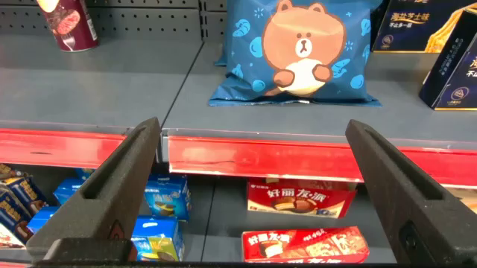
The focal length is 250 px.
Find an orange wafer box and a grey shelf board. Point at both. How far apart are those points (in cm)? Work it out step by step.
Orange wafer box: at (325, 245), depth ≈ 48.2 cm
Grey shelf board: at (232, 220), depth ≈ 63.8 cm
Gap across the image ≈ 18.5 cm
Depth gap = 63.8 - 48.2 = 15.6 cm
Total distance = sqrt(gap across the image^2 + depth gap^2) = sqrt(18.5^2 + 15.6^2) = 24.2 cm
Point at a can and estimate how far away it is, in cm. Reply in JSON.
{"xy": [65, 12], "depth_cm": 39.7}
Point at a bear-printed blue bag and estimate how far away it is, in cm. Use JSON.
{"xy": [295, 56], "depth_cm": 26.5}
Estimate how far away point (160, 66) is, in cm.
39.3
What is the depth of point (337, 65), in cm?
27.5
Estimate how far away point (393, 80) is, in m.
0.363
